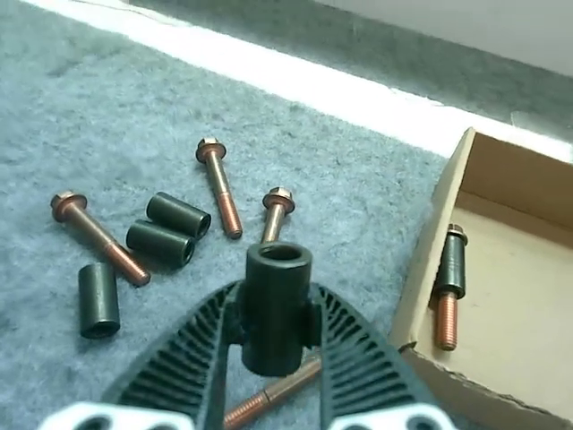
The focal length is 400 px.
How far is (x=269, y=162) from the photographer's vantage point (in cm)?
28.7

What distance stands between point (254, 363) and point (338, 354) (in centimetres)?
3.6

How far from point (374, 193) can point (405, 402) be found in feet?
0.684

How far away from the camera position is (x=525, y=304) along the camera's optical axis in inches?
9.29

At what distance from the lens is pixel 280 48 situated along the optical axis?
1.234 feet

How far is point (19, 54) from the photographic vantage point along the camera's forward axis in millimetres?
334

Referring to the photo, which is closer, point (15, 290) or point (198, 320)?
point (198, 320)

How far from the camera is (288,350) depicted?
12.0 cm

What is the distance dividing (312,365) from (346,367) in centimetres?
11.4

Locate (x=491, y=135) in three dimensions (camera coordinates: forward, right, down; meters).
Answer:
(0.249, 0.120, -0.049)

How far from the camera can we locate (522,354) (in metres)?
0.218

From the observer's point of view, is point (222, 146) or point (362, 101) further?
point (362, 101)

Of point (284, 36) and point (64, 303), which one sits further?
point (284, 36)

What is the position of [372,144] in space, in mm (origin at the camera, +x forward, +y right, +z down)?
(309, 58, -54)

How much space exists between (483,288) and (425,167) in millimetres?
100

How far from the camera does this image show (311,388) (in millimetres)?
198

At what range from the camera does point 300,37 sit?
1.285ft

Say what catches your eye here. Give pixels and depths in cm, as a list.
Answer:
- black sleeve (278, 283): 11.3 cm
- copper bolt (268, 401): 18.7 cm
